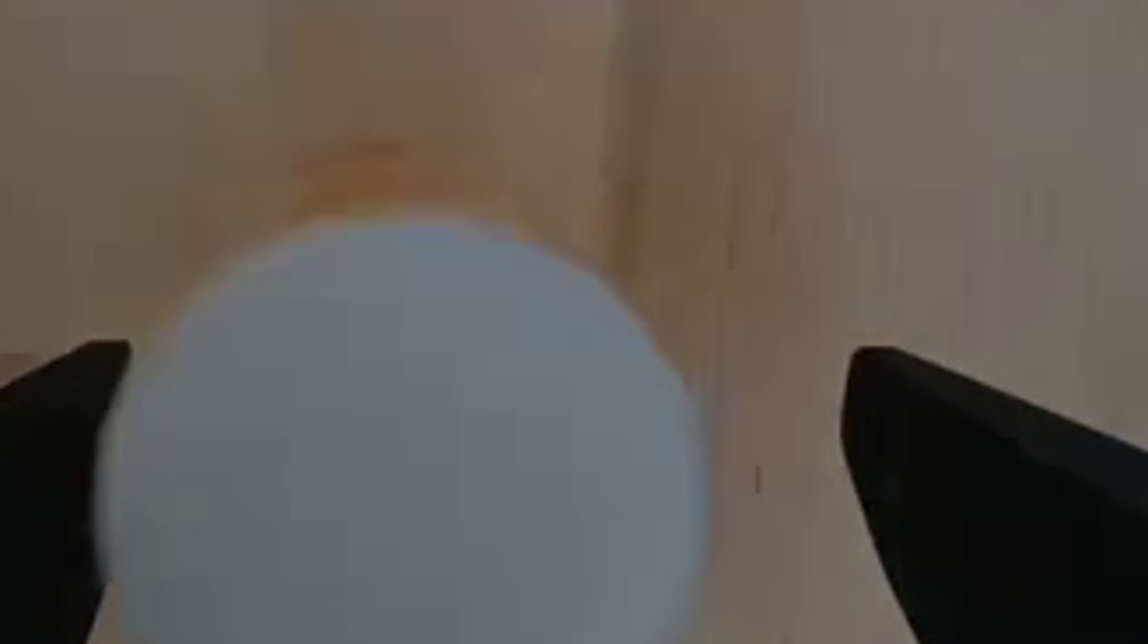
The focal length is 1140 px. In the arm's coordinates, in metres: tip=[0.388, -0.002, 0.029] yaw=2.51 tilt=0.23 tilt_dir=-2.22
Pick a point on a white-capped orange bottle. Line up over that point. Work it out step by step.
White-capped orange bottle: at (404, 498)
Going straight down, the gripper lands at: (514, 410)
Offset right in the picture ≈ -0.011 m
Offset up in the picture ≈ 0.003 m
Picture right, in the arm's axes = (cos(yaw), sin(yaw)) = (cos(2.51), sin(2.51)) = (-0.807, 0.590)
Picture up, in the arm's axes = (-sin(yaw), cos(yaw)) = (-0.590, -0.807)
Move = offset right × picture right + offset up × picture up = -0.011 × (-0.807, 0.590) + 0.003 × (-0.590, -0.807) = (0.007, -0.009) m
New position = tip + move = (0.388, -0.002) + (0.007, -0.009) = (0.395, -0.011) m
Distance to move = √(0.007² + (-0.009)²) = 0.011 m
Lined up to begin with (within 0.02 m)? 0.011 < 0.02, so yes
